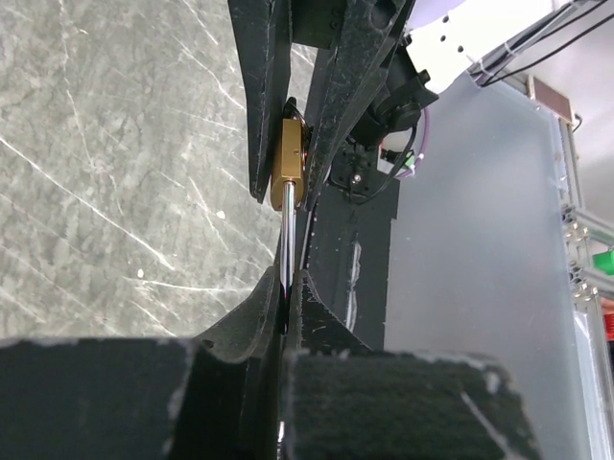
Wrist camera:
- Estimate the camera's range to the steel shackle at (286, 240). Measure in meters. Reply in plain English.
- Its depth is about 0.134 meters.
- Could you estimate how far the point at (141, 243) is from the camera (meters)? Reply in plain English.
- Maybe 0.381 meters.
- what is distance of the point at (159, 128) to the camera
Measure in meters. Reply in plain English.
- The camera is 0.427 meters from the point at (159, 128).
- Measure the straight-line distance from the steel shackle at (286, 240) to the point at (140, 214). Measure in meters. Reply in plain English.
- 0.305 meters or so.
- What's the spatial distance between the point at (141, 243) and the point at (107, 255) (meters)? Reply in plain English.
- Estimated: 0.033 meters.
